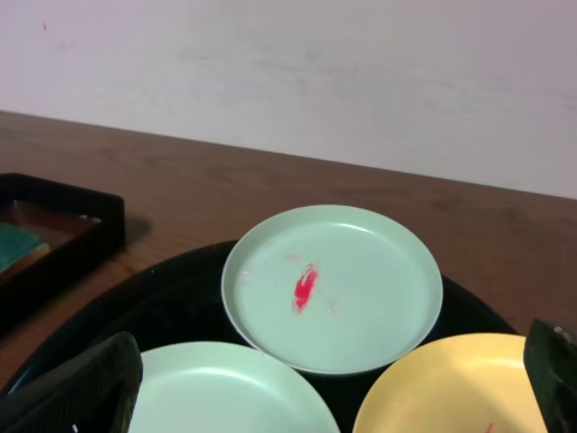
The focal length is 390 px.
Q: What's the camera depth reading for the surface at [76, 367]?
1: 4.5 cm
2: 7.7 cm
A: 2
Q: The surface at [512, 167] is how far from the camera?
1: 31.2 cm
2: 54.4 cm
3: 95.0 cm
4: 17.9 cm
A: 2
Q: The surface at [482, 152] from the surface at [512, 167], distance?
1: 7.3 cm
2: 15.6 cm
3: 10.7 cm
4: 5.0 cm
A: 4
Q: What is the depth value of the surface at [9, 78]?
1: 78.8 cm
2: 277.9 cm
3: 148.0 cm
A: 1
Q: Measure the surface at [553, 66] to the surface at [76, 367], straight line.
1: 36.5 cm
2: 22.6 cm
3: 58.9 cm
4: 95.2 cm
A: 3
